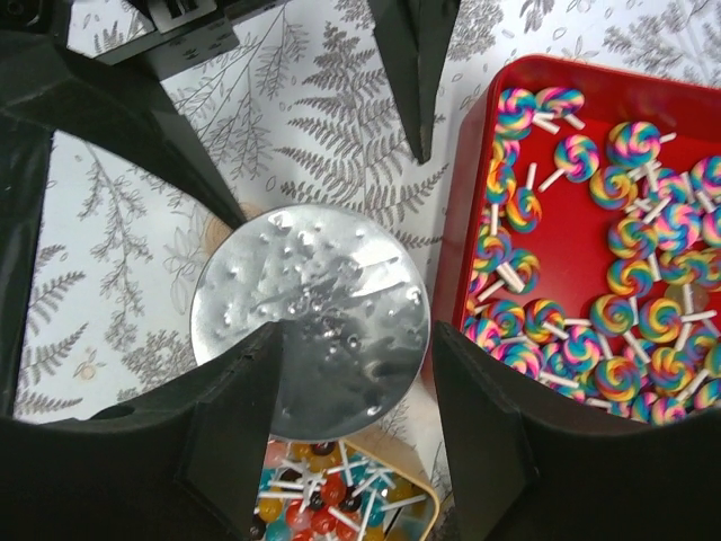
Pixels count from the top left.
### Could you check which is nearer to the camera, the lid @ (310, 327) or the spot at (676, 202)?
the lid @ (310, 327)

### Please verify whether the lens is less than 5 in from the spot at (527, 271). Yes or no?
no

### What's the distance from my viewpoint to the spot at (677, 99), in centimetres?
22.1 cm

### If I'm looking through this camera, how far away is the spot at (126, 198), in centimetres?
25.5 cm

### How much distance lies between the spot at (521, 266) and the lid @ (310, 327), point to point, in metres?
0.150 m

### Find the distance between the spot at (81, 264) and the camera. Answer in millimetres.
253 mm

